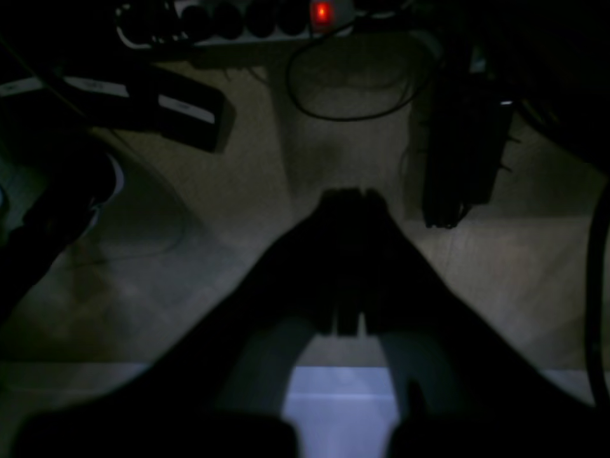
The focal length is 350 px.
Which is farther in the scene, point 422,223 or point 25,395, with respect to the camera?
point 25,395

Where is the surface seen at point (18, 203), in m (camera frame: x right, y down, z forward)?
(-0.594, -0.054, 0.784)

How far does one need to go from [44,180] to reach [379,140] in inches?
25.66

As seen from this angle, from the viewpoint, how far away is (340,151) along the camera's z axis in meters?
0.617

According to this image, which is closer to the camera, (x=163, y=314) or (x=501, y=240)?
(x=501, y=240)

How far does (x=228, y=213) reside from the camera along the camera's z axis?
74.2cm

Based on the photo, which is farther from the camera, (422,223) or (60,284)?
(60,284)

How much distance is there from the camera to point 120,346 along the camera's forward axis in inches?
43.54

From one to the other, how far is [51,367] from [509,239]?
134.0 centimetres

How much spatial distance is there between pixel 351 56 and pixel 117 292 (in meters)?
0.816

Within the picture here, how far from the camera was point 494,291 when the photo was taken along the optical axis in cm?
81.1

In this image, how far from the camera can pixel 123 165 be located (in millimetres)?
705

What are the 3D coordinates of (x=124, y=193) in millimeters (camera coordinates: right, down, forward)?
(-363, -73, 748)

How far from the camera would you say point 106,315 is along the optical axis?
3.341 ft

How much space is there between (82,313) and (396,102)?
0.997 meters

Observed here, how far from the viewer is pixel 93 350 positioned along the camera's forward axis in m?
1.137

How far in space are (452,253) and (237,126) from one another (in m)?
0.528

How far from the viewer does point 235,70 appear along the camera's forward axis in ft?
1.852

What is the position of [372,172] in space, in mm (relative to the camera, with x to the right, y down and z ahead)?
(127, -104, 632)

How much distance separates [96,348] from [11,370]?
0.248 m

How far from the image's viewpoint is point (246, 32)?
0.434 m
